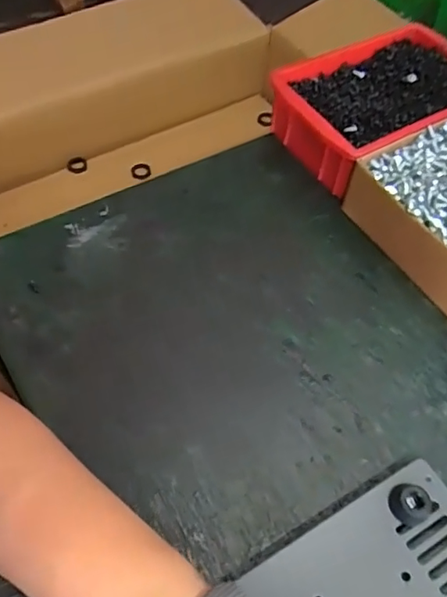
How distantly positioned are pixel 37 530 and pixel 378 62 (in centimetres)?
52.9

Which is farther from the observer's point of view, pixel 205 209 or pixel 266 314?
pixel 205 209

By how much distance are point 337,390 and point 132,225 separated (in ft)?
0.746

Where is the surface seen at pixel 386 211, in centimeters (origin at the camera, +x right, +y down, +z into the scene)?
(13.6, -7.1, 45.3)

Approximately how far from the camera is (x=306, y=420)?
37.8cm

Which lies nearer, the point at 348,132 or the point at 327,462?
the point at 327,462

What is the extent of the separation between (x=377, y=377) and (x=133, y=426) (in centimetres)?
18.7

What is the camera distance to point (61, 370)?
38.9cm

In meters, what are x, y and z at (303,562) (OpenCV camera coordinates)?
(0.049, 0.160, 0.309)

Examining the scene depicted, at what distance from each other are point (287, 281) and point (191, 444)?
0.528 feet

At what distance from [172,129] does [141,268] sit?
0.513 metres

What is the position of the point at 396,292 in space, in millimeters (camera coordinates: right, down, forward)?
(146, -4, 452)

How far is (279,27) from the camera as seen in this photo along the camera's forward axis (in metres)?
0.876

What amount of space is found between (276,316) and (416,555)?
198mm

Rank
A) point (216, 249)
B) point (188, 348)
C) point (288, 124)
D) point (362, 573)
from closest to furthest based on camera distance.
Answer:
point (362, 573) → point (188, 348) → point (216, 249) → point (288, 124)

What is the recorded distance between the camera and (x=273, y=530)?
33.3 centimetres

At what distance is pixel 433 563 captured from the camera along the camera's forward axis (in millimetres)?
313

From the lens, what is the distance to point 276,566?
307mm

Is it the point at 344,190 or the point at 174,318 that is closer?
the point at 174,318

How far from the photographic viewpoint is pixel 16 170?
811mm

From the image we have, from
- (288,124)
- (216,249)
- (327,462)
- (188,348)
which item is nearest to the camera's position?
(327,462)

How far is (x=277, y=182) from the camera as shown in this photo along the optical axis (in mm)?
509

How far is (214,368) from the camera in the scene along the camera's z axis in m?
0.402
